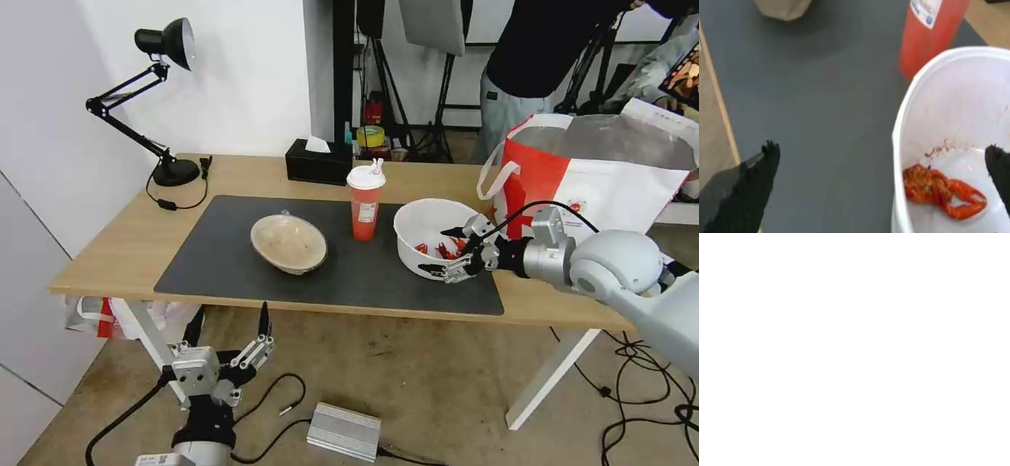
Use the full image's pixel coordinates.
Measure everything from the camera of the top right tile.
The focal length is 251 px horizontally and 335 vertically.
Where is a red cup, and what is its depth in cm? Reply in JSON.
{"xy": [935, 13], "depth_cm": 27.0}
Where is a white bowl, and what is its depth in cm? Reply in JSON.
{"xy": [1008, 101], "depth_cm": 25.5}
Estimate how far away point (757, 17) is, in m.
0.35
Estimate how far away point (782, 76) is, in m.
0.30
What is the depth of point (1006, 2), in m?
0.51
